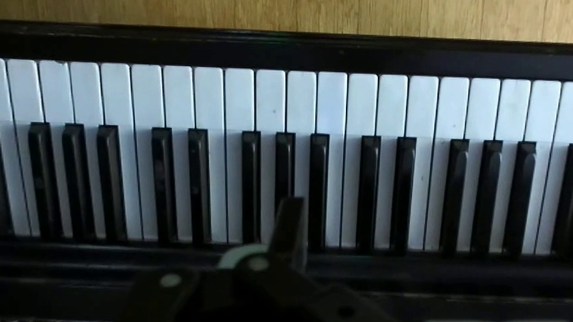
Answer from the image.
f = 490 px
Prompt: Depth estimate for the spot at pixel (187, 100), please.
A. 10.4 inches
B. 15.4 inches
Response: B

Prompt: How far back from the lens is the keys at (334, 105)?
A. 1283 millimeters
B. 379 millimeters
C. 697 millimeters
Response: B

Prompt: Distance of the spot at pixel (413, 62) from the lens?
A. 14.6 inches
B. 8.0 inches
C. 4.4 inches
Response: A

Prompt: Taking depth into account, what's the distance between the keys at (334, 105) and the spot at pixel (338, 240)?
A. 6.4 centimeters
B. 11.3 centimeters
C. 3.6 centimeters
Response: B

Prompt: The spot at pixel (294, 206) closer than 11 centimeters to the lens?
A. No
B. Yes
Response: A

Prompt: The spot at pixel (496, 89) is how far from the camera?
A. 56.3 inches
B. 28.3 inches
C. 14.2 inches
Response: C

